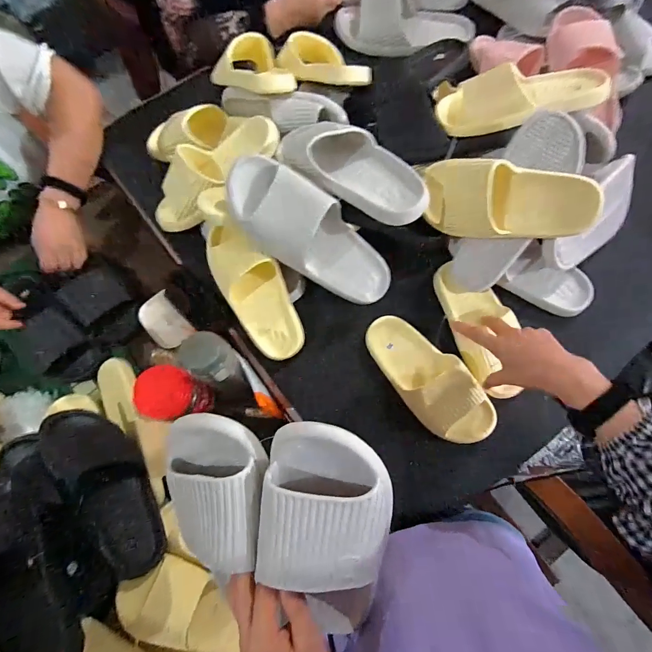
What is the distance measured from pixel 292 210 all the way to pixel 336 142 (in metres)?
0.204

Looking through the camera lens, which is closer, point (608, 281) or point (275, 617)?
point (275, 617)

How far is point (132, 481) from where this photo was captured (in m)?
0.590

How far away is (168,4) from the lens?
818 mm

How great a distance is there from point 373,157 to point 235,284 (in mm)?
286

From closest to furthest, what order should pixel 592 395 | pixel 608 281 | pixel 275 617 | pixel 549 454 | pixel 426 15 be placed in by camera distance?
pixel 275 617 < pixel 592 395 < pixel 549 454 < pixel 426 15 < pixel 608 281

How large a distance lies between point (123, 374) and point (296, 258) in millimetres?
352

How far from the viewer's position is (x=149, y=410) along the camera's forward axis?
59.0 cm

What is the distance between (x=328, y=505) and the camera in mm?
286

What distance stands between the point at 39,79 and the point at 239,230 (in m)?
0.483

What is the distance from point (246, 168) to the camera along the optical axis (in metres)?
0.548

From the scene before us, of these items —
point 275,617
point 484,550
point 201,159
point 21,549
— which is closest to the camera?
point 275,617

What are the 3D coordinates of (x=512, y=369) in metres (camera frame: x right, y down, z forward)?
(0.233, 0.057, 0.424)

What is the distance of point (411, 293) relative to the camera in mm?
634

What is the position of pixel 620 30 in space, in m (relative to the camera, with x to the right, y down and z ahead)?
(0.578, -0.571, 0.715)

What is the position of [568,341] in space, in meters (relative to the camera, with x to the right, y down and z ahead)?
(0.737, 0.051, 1.028)

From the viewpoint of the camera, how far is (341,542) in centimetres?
28.4

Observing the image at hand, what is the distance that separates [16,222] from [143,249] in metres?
0.242

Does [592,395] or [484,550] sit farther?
[484,550]

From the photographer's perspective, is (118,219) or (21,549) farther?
(118,219)

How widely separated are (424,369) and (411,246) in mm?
214

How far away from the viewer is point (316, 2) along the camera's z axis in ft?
2.574

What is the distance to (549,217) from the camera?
48.6cm
